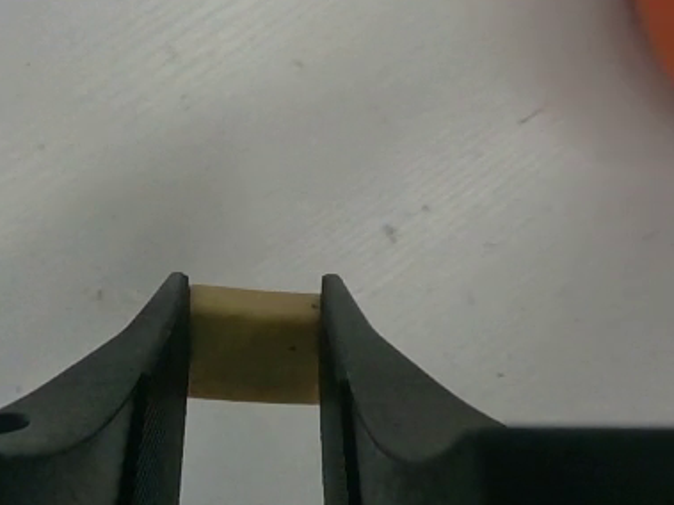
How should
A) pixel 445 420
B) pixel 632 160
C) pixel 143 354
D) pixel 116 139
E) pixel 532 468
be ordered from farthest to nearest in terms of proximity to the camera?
pixel 632 160 > pixel 116 139 > pixel 143 354 > pixel 445 420 > pixel 532 468

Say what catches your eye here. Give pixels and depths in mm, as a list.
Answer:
- table (66, 41): 206 mm

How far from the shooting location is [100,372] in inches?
3.62

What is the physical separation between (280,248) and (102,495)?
0.541 feet

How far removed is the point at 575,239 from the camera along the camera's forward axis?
0.812 feet

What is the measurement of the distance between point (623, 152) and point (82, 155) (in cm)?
18.2

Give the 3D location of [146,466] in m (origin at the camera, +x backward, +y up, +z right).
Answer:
(-0.089, -0.027, -0.025)

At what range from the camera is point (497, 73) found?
22.9cm

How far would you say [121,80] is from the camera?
0.211 meters

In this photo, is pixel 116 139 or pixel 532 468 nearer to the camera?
pixel 532 468

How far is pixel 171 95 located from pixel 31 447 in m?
0.167

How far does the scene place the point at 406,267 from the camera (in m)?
0.240

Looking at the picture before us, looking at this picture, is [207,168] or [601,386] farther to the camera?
[601,386]

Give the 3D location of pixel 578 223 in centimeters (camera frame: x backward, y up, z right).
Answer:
(-24.6, 1.1, 8.4)

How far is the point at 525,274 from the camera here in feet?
0.813

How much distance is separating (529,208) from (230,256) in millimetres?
103

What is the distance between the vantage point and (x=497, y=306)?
0.249 meters

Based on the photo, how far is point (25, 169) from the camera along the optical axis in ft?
0.699
